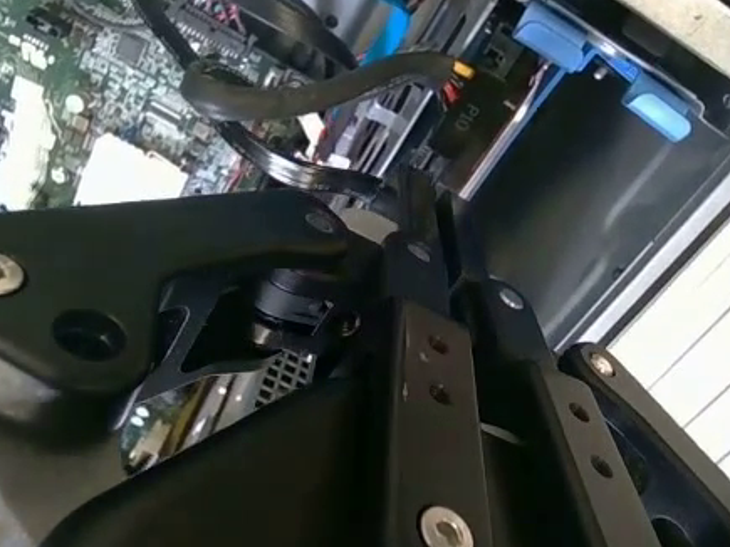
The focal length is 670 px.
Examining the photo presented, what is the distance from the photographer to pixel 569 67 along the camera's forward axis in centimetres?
14.7

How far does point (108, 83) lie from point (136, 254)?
0.249m

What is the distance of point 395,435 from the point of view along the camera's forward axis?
77 millimetres

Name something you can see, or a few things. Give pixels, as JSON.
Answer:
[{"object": "blue latch", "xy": [604, 57]}]

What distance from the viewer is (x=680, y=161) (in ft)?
0.564

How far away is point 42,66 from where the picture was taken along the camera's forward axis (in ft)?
0.996

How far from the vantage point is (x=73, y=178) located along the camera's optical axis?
333 millimetres

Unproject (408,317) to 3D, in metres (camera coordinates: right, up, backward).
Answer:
(0.007, -0.006, -0.099)

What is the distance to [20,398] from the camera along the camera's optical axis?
0.069m

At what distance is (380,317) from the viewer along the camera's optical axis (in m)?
0.102

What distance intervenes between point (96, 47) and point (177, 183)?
0.230 feet

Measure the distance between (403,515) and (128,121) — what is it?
28.8 centimetres

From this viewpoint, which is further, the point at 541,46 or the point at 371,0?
the point at 371,0

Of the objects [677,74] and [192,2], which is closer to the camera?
[677,74]

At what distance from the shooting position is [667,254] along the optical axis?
0.162 m

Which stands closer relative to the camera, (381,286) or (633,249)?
(381,286)

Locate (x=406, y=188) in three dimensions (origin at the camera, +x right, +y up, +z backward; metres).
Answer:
(0.009, 0.019, -0.144)

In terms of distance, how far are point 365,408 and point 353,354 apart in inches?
0.69
